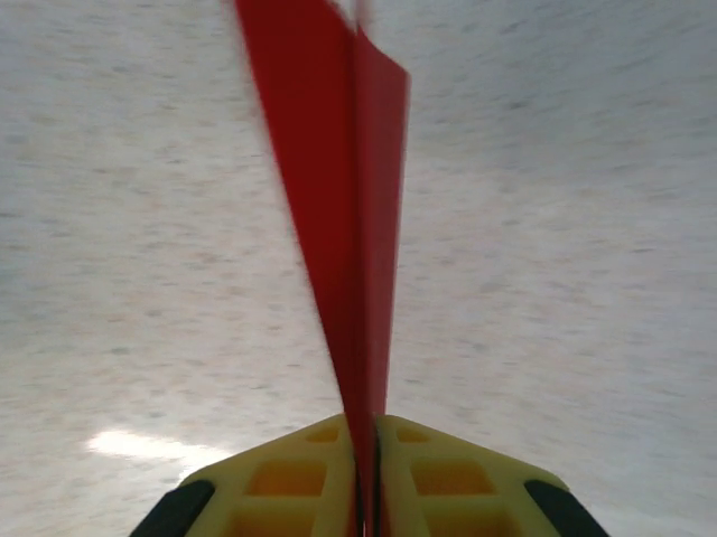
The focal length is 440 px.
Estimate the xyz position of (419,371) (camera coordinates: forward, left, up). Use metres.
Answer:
(0.235, -0.032, -0.053)

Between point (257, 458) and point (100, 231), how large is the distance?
0.659 feet

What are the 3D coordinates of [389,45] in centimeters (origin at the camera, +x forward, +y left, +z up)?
(22.3, -1.5, 11.7)

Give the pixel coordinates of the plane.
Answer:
[346,225]

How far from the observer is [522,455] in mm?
240

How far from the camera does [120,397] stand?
0.754 feet

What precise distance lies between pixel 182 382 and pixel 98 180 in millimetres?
113

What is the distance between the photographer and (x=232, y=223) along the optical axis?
8.91 inches

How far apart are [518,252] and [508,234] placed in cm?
1.1

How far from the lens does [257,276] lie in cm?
22.8

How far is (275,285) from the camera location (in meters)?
0.229

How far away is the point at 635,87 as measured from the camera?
229 millimetres

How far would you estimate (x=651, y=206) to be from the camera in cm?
23.4

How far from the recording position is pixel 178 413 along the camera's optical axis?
231 mm

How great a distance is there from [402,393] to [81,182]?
0.199m
